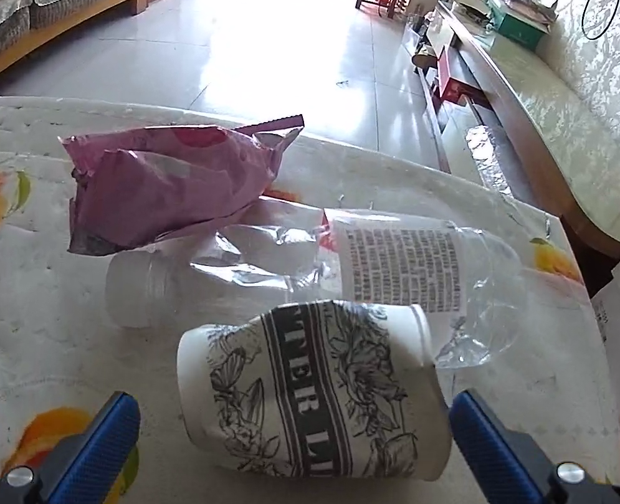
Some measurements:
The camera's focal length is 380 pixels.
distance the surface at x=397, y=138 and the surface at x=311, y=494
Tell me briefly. Around 1.223 m.
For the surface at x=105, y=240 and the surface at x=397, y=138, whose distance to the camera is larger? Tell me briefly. The surface at x=397, y=138, by depth.
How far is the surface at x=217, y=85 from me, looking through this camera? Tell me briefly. Close to 1.220 m.
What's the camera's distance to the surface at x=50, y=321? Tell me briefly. Looks like 0.143 m.
